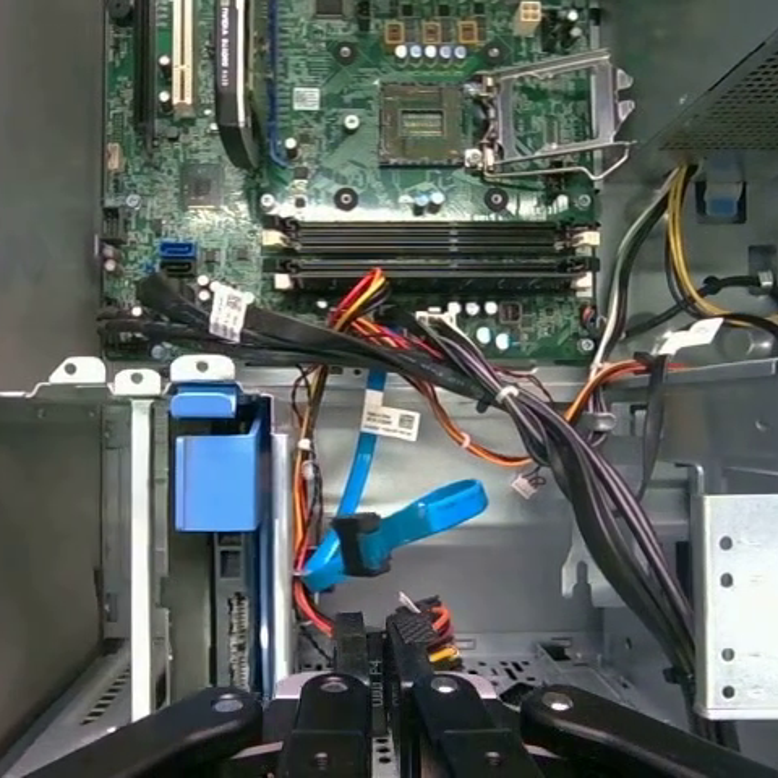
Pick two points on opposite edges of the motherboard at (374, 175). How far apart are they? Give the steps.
True span ≈ 24.4 cm
Edge pixels: (106, 167), (599, 182)
Apparent span = √((599 − 106)² + (182 − 167)²) = 493 px
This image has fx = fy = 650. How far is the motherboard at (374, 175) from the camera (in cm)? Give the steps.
Distance from the camera = focal length × true span ÷ apparent span = 650 × 24.4 ÷ 493 = 32.2 cm
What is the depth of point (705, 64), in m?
0.239
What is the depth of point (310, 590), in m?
0.243
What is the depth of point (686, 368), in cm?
23.6
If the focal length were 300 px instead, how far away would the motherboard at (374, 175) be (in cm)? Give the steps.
Distance from the camera = focal length × true span ÷ apparent span = 300 × 24.4 ÷ 493 = 14.8 cm
